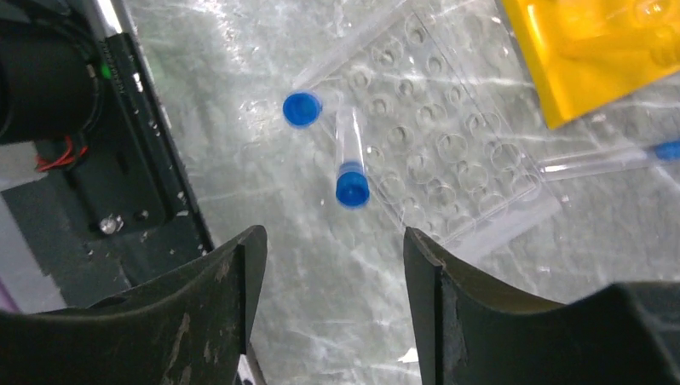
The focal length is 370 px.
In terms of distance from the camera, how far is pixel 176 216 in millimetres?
248

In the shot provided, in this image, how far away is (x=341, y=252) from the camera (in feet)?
0.797

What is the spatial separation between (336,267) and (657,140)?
7.99 inches

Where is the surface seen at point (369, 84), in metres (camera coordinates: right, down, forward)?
(0.017, -0.062, 0.212)

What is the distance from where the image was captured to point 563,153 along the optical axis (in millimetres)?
209

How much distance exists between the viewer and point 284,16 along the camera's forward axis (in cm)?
20.8

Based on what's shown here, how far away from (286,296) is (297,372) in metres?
0.063

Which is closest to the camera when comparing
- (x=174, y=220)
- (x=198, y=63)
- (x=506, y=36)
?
(x=506, y=36)

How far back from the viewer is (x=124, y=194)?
0.240m

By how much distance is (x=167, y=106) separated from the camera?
231 mm

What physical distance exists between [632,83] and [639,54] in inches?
0.56

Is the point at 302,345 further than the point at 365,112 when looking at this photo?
Yes

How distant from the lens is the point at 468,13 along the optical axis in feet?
0.643

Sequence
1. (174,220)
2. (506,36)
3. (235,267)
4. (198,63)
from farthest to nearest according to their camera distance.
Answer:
(174,220) → (198,63) → (506,36) → (235,267)

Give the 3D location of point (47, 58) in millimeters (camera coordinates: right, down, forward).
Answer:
(-147, -67, 187)

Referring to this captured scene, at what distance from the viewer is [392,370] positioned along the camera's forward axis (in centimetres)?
26.3

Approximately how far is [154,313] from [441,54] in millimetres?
190

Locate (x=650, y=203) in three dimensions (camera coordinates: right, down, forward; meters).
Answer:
(0.183, 0.007, 0.211)

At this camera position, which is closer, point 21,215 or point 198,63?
point 198,63

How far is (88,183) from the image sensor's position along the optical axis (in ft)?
0.790

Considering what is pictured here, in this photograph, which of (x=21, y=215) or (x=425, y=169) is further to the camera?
(x=21, y=215)

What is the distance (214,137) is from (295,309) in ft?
0.420

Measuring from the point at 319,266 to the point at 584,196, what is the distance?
169mm
